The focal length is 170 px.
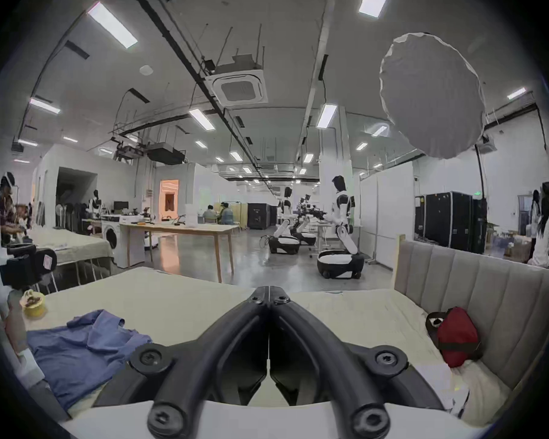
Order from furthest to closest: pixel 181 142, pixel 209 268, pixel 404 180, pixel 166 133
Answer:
pixel 181 142 → pixel 166 133 → pixel 209 268 → pixel 404 180

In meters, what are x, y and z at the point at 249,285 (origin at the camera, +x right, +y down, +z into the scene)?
(-0.323, 0.882, 2.167)

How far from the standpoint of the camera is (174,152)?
598.7 centimetres

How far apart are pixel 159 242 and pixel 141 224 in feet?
9.565

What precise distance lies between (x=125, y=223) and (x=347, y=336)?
2.916 metres

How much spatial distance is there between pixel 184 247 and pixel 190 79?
522.5 centimetres

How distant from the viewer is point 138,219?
2.216 m

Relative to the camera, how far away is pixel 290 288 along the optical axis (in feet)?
6.932

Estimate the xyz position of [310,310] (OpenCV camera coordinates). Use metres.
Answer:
(0.190, 0.473, 0.800)

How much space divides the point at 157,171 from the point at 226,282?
7500mm

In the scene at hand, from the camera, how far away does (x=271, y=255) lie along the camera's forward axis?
3.832 meters

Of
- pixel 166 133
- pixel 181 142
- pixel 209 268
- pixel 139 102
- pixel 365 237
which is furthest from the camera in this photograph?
pixel 181 142

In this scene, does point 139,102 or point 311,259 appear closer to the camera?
point 311,259

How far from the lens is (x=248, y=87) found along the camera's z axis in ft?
8.378

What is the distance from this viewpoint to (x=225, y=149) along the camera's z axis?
8.793 m

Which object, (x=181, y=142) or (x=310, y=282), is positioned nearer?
(x=310, y=282)

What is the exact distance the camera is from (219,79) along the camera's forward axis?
2.266 metres

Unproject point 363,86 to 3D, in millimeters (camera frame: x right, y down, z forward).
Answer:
(2913, -4252, 3935)

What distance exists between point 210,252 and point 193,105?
213.56 inches

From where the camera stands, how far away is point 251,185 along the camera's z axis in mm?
8777

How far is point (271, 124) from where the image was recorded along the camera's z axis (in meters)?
7.120

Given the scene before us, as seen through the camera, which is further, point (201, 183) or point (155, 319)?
point (201, 183)

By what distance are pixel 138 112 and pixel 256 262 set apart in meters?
7.944
